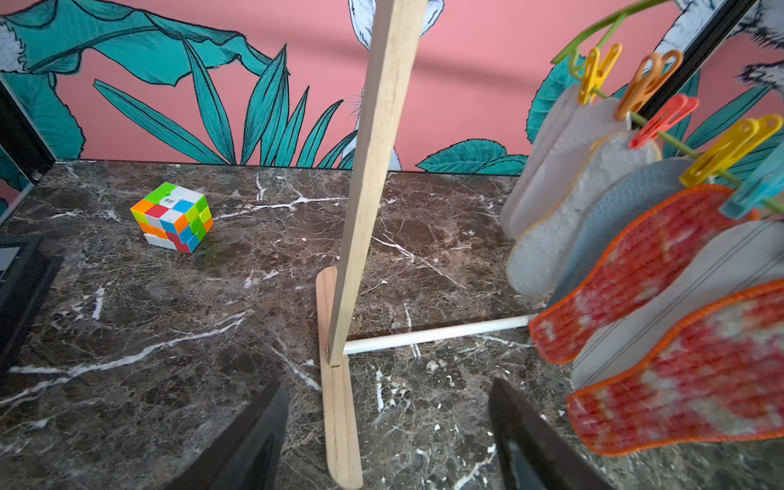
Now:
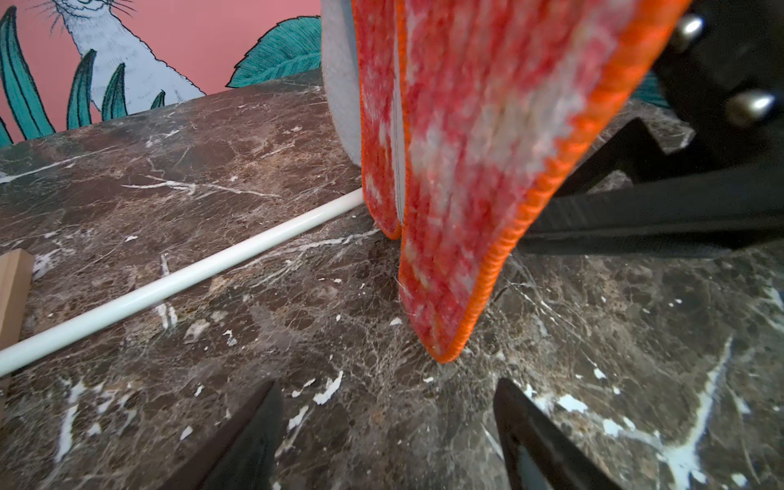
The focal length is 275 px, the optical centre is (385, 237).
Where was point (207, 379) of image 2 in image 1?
[442, 401]
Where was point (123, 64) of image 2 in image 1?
hidden
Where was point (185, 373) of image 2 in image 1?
[430, 391]
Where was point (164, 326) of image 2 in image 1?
[414, 355]
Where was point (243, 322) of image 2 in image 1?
[456, 374]
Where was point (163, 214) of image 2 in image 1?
[399, 271]
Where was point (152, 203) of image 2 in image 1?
[390, 259]
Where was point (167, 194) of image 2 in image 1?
[398, 255]
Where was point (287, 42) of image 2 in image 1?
[466, 151]
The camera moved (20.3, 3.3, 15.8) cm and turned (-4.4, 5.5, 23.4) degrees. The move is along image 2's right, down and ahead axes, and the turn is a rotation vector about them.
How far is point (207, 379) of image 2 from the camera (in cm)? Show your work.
Same point in image 1: (442, 401)
Lens distortion: small, but non-square pixels can throw off triangulation
Depth by eye ≈ 16.9 cm
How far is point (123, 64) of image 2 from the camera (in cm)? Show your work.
Same point in image 1: hidden, so can't triangulate
Depth by eye ≈ 38.1 cm
